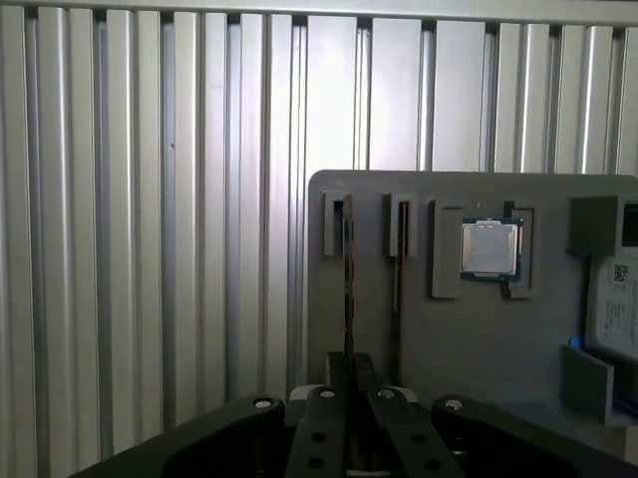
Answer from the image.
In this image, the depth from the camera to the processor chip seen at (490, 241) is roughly 22.9 centimeters.
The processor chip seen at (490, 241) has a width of 3.3 centimeters.
